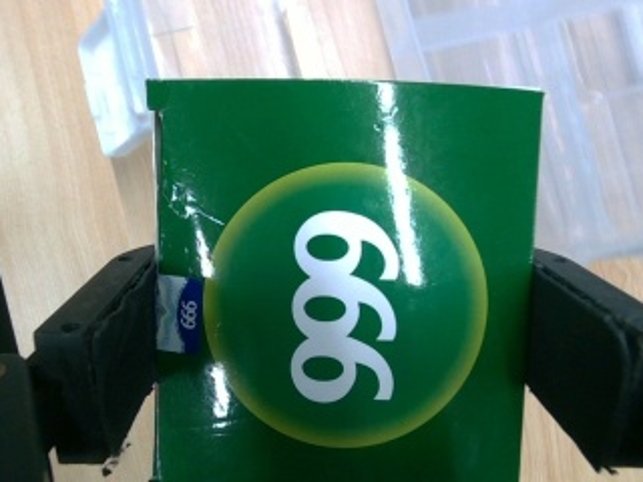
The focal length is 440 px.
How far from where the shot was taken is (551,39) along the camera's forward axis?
325mm

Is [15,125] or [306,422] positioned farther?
[15,125]

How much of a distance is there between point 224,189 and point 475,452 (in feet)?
0.233

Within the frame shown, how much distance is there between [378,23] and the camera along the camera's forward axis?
31.0 cm

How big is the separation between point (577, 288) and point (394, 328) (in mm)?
32

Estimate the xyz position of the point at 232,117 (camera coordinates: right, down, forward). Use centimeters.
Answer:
(-1.7, -2.3, 8.0)

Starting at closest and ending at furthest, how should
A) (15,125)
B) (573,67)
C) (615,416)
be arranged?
(615,416)
(15,125)
(573,67)

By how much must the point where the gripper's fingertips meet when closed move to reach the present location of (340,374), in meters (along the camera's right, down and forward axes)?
(0.002, 0.019, -0.029)

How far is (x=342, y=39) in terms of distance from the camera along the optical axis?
0.307m

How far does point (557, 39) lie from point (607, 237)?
0.486ft

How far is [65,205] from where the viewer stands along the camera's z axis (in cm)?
28.1

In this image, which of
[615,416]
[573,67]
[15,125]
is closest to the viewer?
[615,416]

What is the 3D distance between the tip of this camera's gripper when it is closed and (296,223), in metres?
0.033

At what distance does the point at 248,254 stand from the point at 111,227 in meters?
0.240

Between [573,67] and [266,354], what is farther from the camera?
[573,67]

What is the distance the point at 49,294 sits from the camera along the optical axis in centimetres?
27.8

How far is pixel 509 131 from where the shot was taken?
82 mm

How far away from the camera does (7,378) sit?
0.057 meters

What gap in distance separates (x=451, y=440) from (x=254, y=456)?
39mm

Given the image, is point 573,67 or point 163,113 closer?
point 163,113

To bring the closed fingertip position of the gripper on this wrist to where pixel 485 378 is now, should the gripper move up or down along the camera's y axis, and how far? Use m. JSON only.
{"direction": "down", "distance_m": 0.020}

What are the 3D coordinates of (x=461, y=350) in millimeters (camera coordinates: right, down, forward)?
(27, 21, 85)

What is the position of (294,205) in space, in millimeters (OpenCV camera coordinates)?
(-5, -7, 81)

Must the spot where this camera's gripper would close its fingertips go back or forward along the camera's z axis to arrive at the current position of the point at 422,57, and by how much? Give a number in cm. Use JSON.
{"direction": "forward", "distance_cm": 20.0}

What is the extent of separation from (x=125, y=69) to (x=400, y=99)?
0.167m

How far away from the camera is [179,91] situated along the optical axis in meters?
0.079

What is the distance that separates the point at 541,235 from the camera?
318 millimetres
